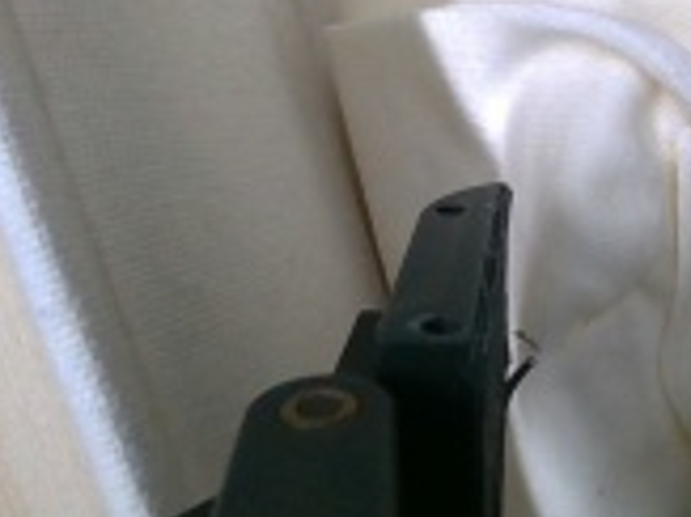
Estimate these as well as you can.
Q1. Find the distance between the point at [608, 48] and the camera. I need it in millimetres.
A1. 98 mm.

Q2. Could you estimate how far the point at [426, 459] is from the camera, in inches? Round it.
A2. 3 in.

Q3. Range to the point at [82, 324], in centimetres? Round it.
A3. 8 cm.

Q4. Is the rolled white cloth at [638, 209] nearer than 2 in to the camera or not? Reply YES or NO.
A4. NO.

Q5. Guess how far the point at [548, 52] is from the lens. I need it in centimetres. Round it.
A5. 10 cm.

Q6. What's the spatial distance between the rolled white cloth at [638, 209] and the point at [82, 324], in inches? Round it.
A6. 2 in.

